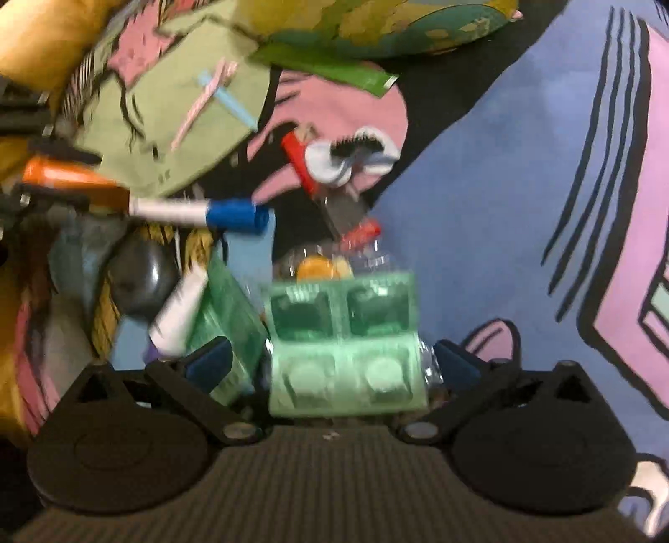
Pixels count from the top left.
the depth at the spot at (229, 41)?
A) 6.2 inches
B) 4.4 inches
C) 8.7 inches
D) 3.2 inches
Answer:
C)
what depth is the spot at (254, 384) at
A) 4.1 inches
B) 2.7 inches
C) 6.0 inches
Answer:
C)
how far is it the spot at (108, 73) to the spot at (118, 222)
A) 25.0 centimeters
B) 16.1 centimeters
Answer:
A)
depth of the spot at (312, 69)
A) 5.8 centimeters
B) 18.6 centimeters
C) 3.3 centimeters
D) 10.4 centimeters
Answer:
B)
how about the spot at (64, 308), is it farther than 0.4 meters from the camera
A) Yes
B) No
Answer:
B)
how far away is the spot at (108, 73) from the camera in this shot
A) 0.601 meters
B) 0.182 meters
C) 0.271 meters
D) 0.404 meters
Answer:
C)
